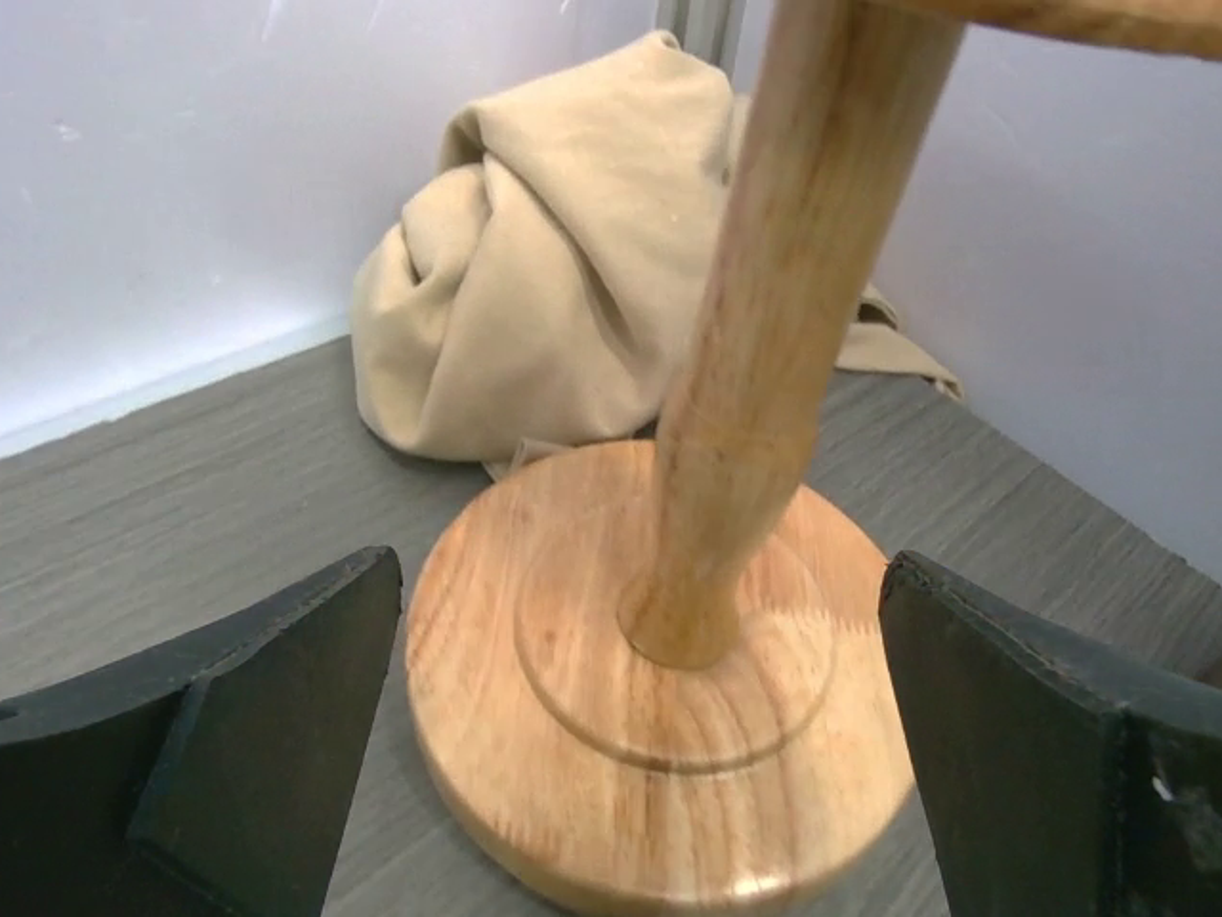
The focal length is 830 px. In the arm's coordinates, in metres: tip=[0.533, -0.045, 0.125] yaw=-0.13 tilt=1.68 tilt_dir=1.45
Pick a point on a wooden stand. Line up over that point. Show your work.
Wooden stand: at (655, 715)
Going straight down, the gripper lands at: (606, 778)
Gap right in the image ≈ 0.012 m
Gap up in the image ≈ 0.016 m
Image right, in the arm's axes = (cos(yaw), sin(yaw)) = (cos(-0.13), sin(-0.13)) = (0.992, -0.130)
Image up, in the arm's axes = (-sin(yaw), cos(yaw)) = (0.130, 0.992)
Move = gap right × image right + gap up × image up = 0.012 × (0.992, -0.130) + 0.016 × (0.130, 0.992) = (0.014, 0.014) m
New position = tip + move = (0.533, -0.045) + (0.014, 0.014) = (0.547, -0.031) m
Distance to move = √(0.014² + 0.014²) = 0.01980 m
Already lined up (within 0.02 m)? 0.01980 < 0.02, so yes
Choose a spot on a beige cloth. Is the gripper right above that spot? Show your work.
Beige cloth: at (531, 277)
Going straight down, the gripper lands at: (606, 778)
Gap right in the image ≈ -0.034 m
Gap up in the image ≈ 0.153 m
Image right, in the arm's axes = (cos(yaw), sin(yaw)) = (cos(-0.13), sin(-0.13)) = (0.992, -0.130)
Image up, in the arm's axes = (-sin(yaw), cos(yaw)) = (0.130, 0.992)
Move = gap right × image right + gap up × image up = -0.034 × (0.992, -0.130) + 0.153 × (0.130, 0.992) = (-0.014, 0.156) m
New position = tip + move = (0.533, -0.045) + (-0.014, 0.156) = (0.519, 0.111) m
Distance to move = √((-0.014)² + 0.156²) = 0.157 m
Lined up (within 0.02 m)? 0.157 ≥ 0.02, so no
